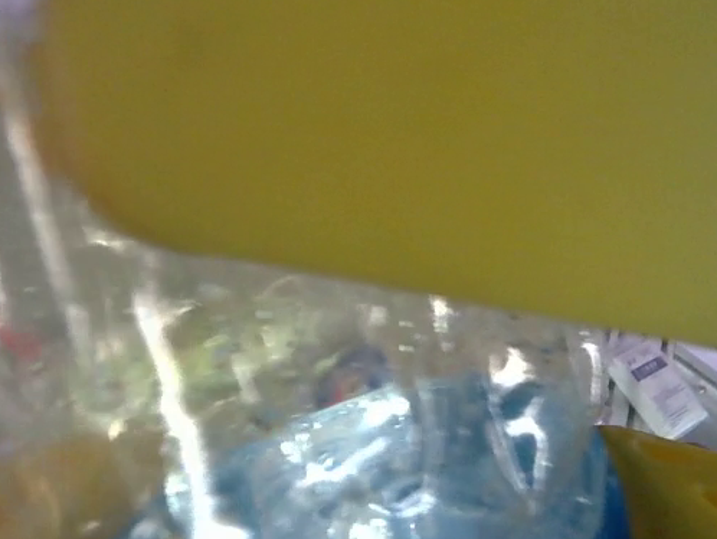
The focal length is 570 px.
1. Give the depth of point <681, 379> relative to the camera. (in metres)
Maybe 0.642 metres.
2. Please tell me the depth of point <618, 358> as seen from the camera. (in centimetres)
Maybe 63.0 centimetres.
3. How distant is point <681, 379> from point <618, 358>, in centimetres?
I'd say 8.4 centimetres.
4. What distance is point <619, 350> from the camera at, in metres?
Somewhere near 0.635 metres.
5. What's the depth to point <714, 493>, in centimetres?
Approximately 6.5 centimetres.
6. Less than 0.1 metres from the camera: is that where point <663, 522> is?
yep
